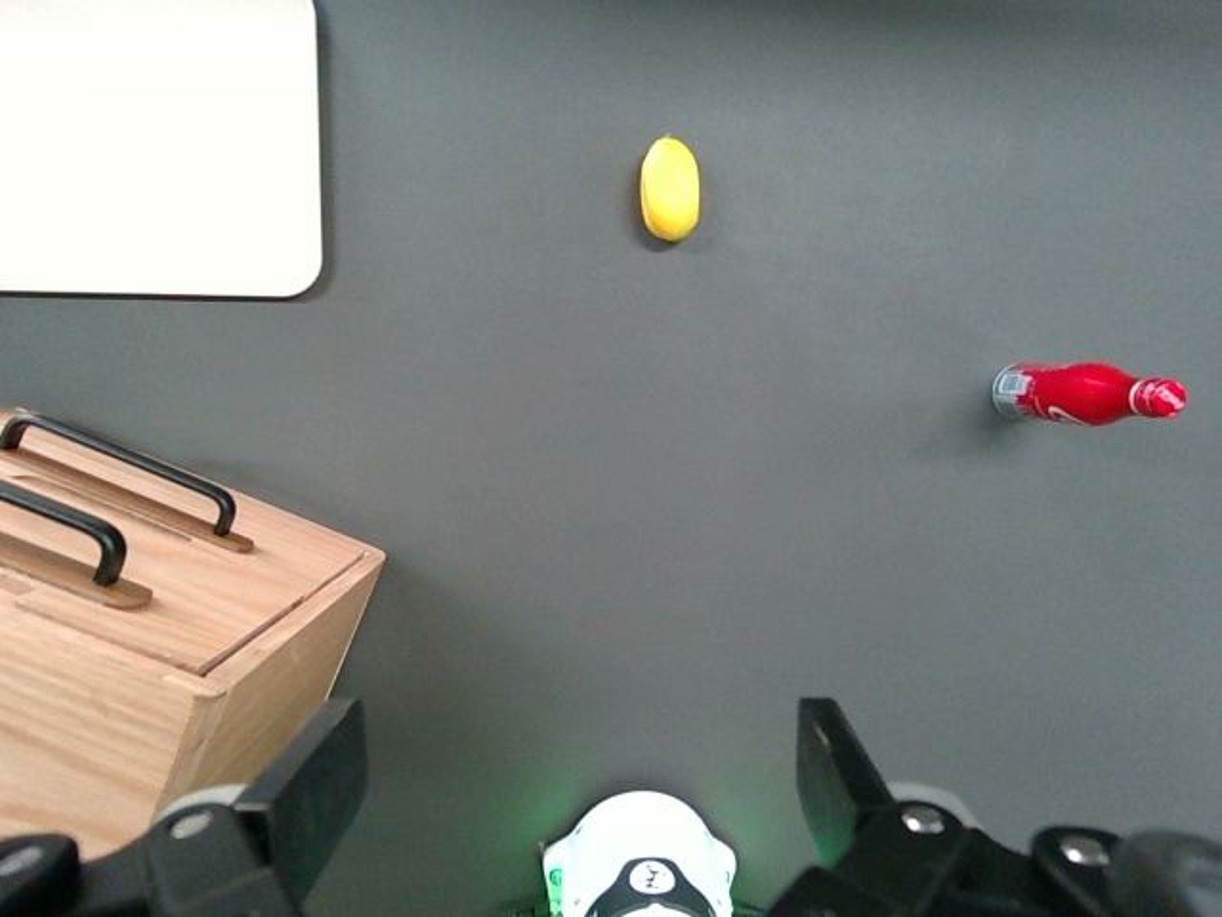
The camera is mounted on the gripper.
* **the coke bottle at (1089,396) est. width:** 0.048 m.
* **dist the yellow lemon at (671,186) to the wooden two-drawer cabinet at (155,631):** 0.476 m.
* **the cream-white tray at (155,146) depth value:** 0.607 m.
